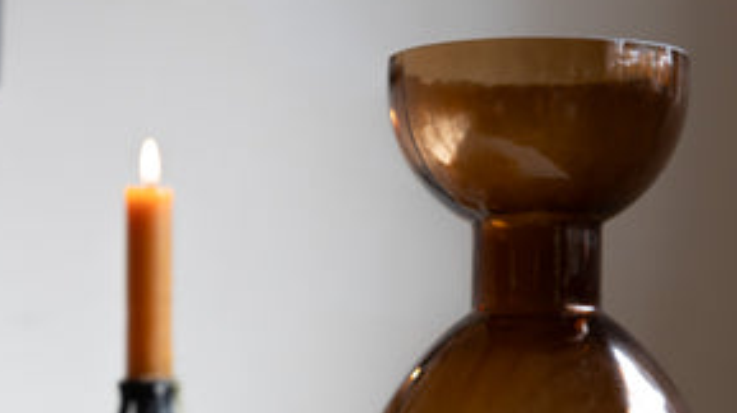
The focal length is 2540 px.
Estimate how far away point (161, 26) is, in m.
1.624
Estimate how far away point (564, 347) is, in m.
0.952
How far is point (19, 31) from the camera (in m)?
1.549
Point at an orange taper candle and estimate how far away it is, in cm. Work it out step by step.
Location: (149, 271)
Edge pixels: (149, 138), (151, 378)
Apparent size = sqrt((151 - 149)^2 + (378 - 138)^2) = 240 px
Actual size: about 11.6 cm
Distance = focal length * actual size / apparent size = 2540 * 11.6 / 240 = 122.8 cm
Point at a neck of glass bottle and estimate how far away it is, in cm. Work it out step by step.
Location: (536, 266)
Edge pixels: (475, 268), (600, 263)
Apparent size = sqrt((600 - 475)^2 + (268 - 263)^2) = 125 px
Actual size: about 4.7 cm
Distance = focal length * actual size / apparent size = 2540 * 4.7 / 125 = 95.5 cm
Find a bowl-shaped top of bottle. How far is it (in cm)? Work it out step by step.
Location: (539, 121)
Edge pixels: (394, 123), (682, 121)
Apparent size = sqrt((682 - 394)^2 + (123 - 121)^2) = 288 px
Actual size: about 10.7 cm
Distance = focal length * actual size / apparent size = 2540 * 10.7 / 288 = 94.4 cm
